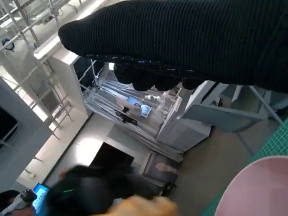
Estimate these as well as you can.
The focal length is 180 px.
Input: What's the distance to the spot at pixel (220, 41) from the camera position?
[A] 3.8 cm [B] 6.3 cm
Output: B
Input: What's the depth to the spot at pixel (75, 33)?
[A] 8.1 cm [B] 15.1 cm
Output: A
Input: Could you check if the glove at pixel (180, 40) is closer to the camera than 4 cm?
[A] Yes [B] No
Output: B
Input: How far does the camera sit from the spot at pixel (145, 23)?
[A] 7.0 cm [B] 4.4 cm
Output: A
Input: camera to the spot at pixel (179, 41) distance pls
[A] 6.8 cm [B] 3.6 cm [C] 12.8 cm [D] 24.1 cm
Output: A
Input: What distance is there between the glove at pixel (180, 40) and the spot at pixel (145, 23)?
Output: 1.5 cm.
